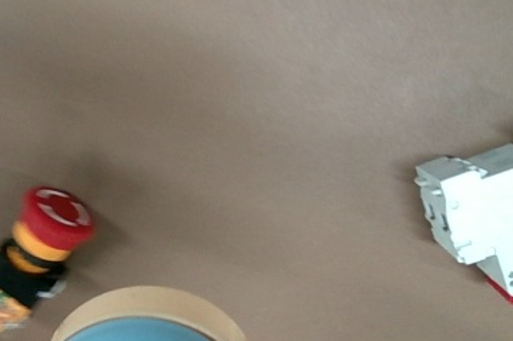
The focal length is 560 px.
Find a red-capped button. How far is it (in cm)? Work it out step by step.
Location: (56, 216)
Edge pixels: (31, 190), (82, 242)
Apparent size = √((82 - 31)² + (242 - 190)²) = 73 px
True size ≈ 3.7 cm
Depth = focal length · true size / apparent size = 560 · 3.7 / 73 = 28.4 cm
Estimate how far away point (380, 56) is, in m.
0.27
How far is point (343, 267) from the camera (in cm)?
29.0
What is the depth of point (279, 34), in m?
0.27
